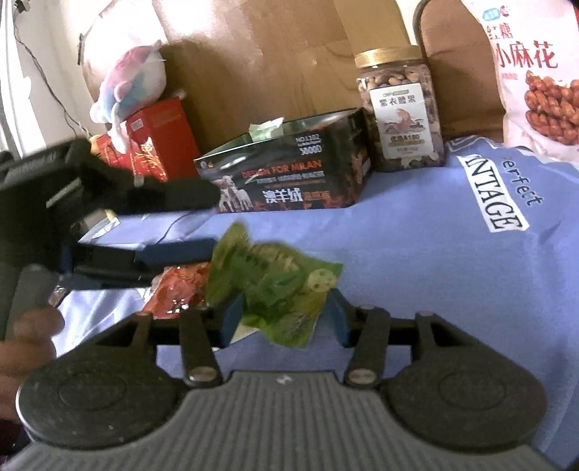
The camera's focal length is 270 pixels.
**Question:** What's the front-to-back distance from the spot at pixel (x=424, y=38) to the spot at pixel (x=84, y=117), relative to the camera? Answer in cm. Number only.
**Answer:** 35.5

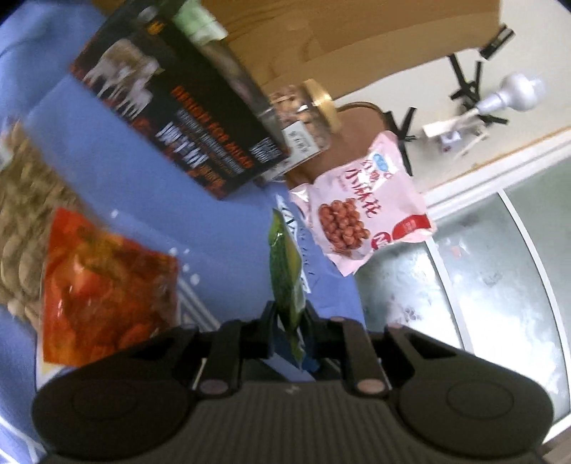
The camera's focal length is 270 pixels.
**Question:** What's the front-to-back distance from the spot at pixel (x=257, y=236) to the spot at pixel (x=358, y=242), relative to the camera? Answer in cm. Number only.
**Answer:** 20.3

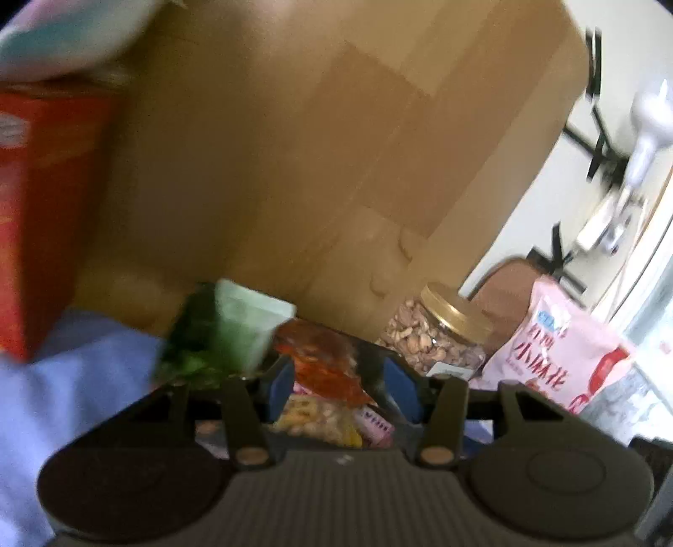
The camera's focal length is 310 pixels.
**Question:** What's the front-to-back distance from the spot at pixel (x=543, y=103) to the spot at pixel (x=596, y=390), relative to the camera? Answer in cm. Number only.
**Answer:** 9.6

